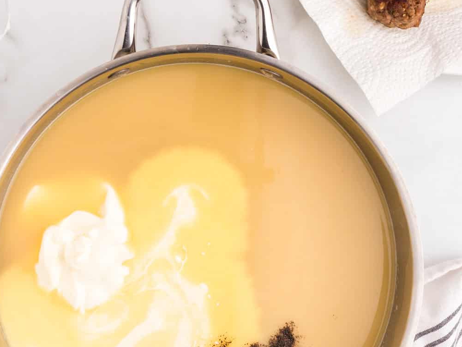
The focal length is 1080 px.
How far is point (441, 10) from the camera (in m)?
0.756
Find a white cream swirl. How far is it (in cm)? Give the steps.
Pixel: (85, 255)
Opposite edges: (63, 296), (117, 195)
Span in the image = √((117 - 63)² + (296 - 195)²) = 115 px
True span ≈ 7.3 cm
Depth = focal length · true span / span in the image = 1080 · 7.3 / 115 = 68.6 cm
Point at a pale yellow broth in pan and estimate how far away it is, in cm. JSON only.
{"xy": [198, 256], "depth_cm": 70.1}
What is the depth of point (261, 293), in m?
0.700
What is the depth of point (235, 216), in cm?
70.3
